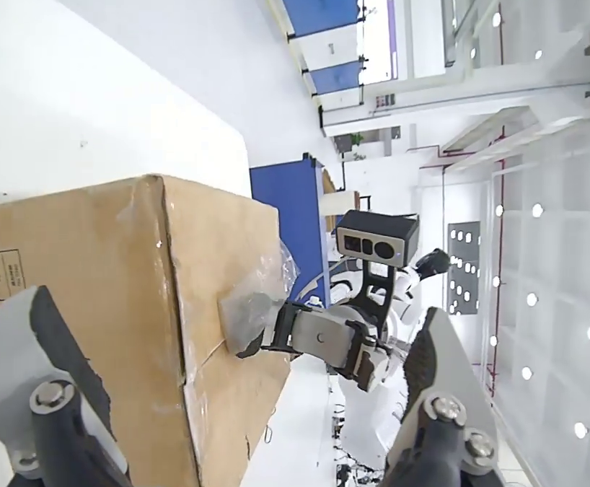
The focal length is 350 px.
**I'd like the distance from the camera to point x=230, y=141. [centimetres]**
80.9 centimetres.

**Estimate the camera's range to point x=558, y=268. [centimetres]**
802.3 centimetres.

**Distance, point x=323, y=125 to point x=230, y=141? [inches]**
275.5 inches.

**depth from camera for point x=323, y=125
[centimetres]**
744.0 centimetres.

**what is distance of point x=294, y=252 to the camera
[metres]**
1.231 metres.

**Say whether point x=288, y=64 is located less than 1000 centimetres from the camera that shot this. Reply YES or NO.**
YES.

